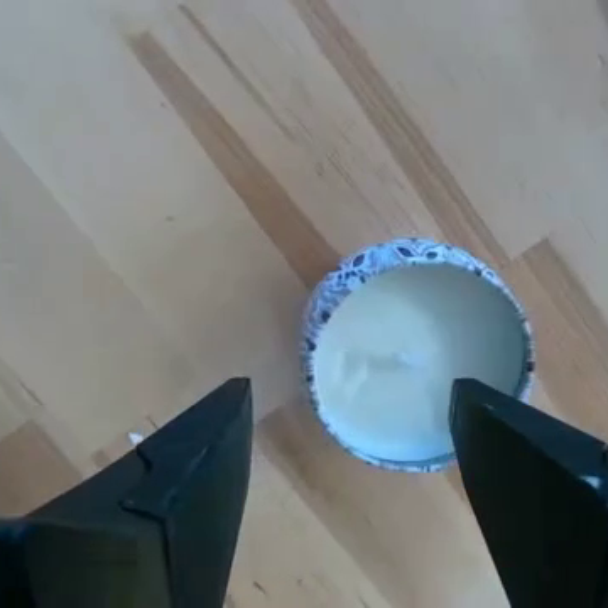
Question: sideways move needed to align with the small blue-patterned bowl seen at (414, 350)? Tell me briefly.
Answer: Best guess: 0.018 m to the right.

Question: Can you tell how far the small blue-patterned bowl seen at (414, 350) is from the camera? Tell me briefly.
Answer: Looks like 0.148 m.

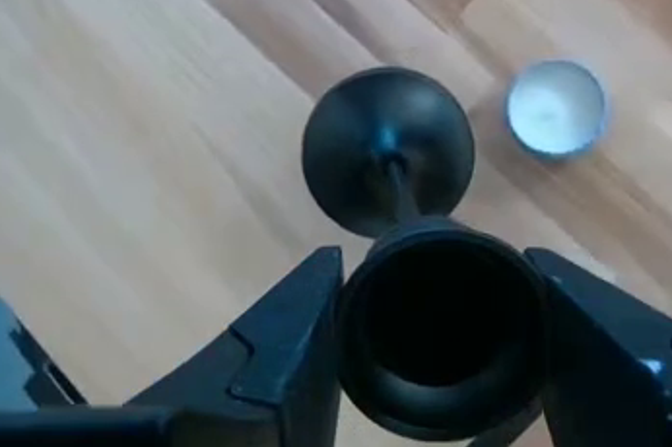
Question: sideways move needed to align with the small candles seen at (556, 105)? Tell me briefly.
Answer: Best guess: 0.096 m to the right.

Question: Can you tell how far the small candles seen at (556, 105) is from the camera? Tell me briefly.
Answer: Looks like 0.392 m.

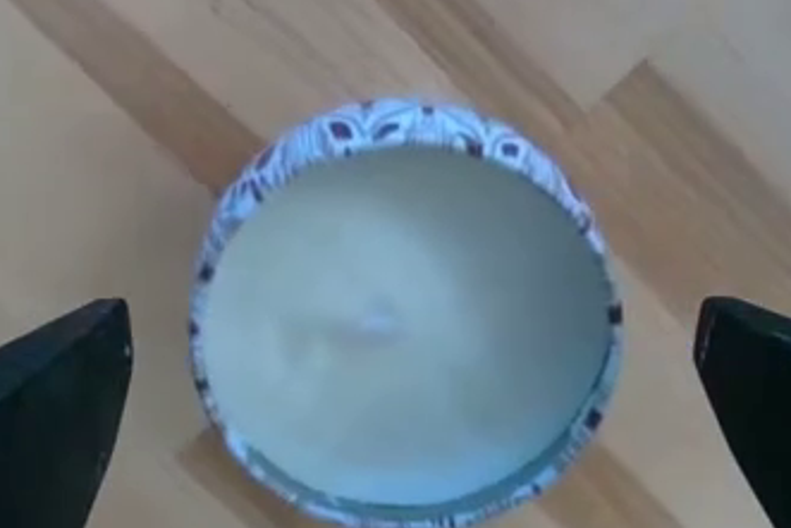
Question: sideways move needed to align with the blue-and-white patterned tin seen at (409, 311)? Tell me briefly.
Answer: Best guess: 0.003 m to the left.

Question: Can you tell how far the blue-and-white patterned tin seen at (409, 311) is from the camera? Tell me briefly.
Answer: Looks like 0.114 m.

